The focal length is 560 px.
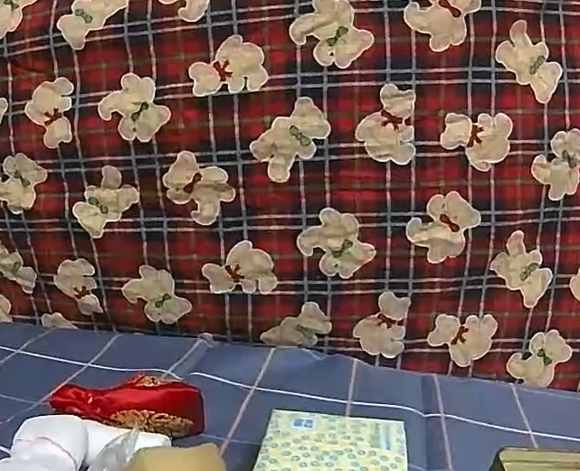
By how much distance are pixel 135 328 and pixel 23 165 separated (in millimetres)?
226

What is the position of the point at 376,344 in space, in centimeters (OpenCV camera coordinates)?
(9.5, 11.2, 58.5)

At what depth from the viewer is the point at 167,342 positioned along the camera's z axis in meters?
0.589

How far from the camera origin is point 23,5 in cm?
53.1

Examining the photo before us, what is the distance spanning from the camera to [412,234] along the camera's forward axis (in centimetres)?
54.6

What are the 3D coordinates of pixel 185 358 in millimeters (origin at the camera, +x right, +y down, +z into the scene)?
(-106, 125, 550)

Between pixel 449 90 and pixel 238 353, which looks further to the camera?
pixel 238 353

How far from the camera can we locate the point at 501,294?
55.8 centimetres

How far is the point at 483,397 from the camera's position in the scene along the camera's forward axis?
1.705 feet

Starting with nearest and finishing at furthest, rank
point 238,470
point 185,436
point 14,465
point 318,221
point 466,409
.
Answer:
point 14,465 < point 238,470 < point 185,436 < point 466,409 < point 318,221

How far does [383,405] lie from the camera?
48.5 cm

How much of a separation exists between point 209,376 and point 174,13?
35.9 centimetres

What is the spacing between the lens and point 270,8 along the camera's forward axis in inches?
19.94

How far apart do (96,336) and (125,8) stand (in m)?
0.365

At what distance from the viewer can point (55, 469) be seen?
276 mm

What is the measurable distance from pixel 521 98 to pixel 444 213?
0.474 feet

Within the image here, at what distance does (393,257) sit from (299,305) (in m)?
0.110

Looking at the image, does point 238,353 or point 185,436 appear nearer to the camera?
point 185,436

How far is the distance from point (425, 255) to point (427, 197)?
58 millimetres

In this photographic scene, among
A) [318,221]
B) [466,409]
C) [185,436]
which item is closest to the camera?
[185,436]

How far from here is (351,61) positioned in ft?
1.673

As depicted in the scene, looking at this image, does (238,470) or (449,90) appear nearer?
(238,470)

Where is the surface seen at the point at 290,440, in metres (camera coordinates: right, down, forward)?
(0.003, 0.121, 0.317)
